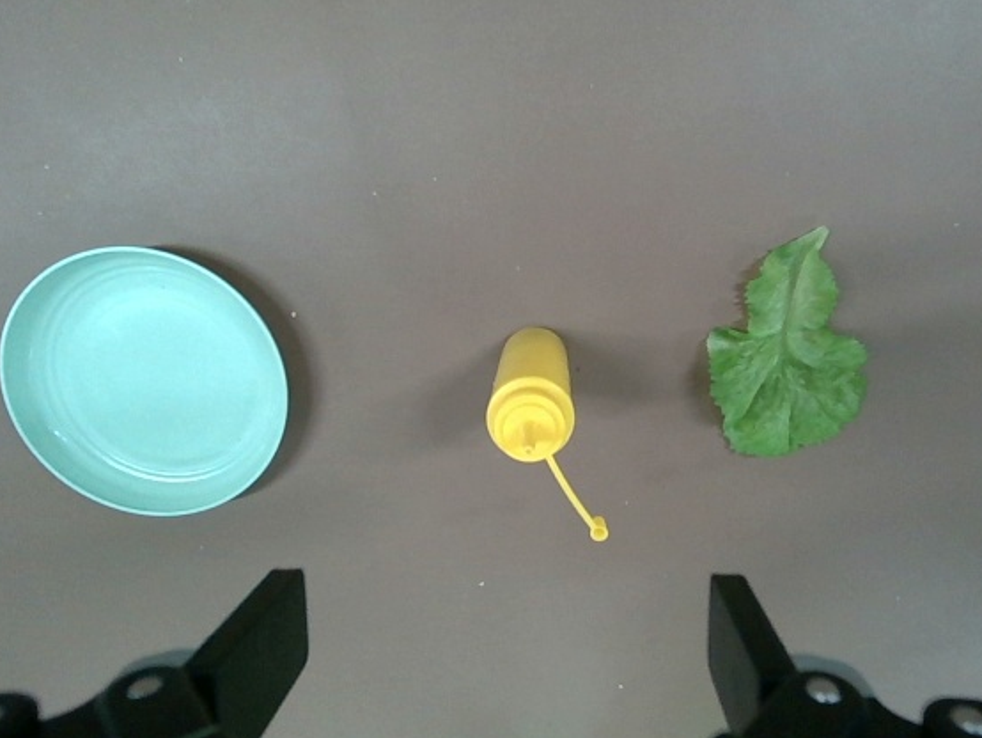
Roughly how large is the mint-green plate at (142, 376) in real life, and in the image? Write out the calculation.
Physical size ≈ 20.0 cm
Edges: (9, 314), (277, 448)
Apparent size = sqrt((277 - 9)^2 + (448 - 314)^2) = 300 px
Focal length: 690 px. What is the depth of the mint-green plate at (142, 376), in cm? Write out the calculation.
Depth = focal length * physical size / apparent size = 690 * 20.0 / 300 = 46.0 cm
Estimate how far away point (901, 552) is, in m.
0.548
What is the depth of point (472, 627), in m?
0.559
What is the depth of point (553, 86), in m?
0.456
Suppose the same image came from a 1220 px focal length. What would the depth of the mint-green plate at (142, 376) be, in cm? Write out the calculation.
Depth = focal length * physical size / apparent size = 1220 * 20.0 / 300 = 81.3 cm
